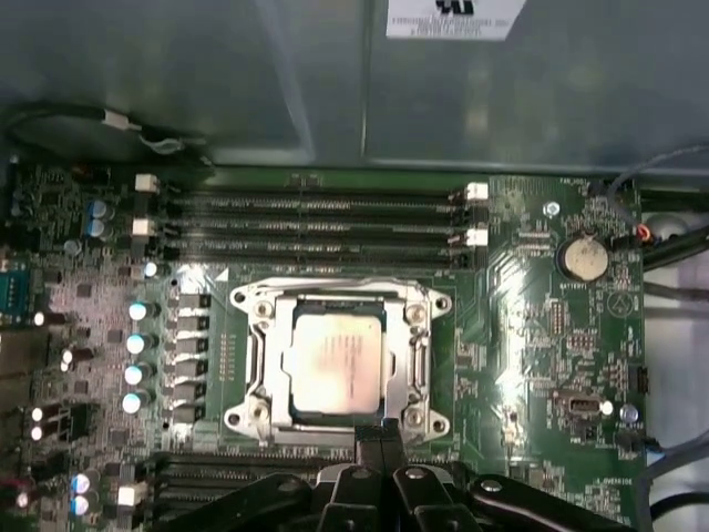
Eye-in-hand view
When the surface at <429, 124> and the surface at <23, 274> are compared by camera distance, the farther is the surface at <23, 274>.
The camera sees the surface at <582, 164> at a depth of 0.201 m.
As the crow flies, the surface at <429, 124> to the surface at <582, 164> is 0.086 m.
distance from the surface at <61, 273> to the surface at <23, 274> is roughly 0.017 m
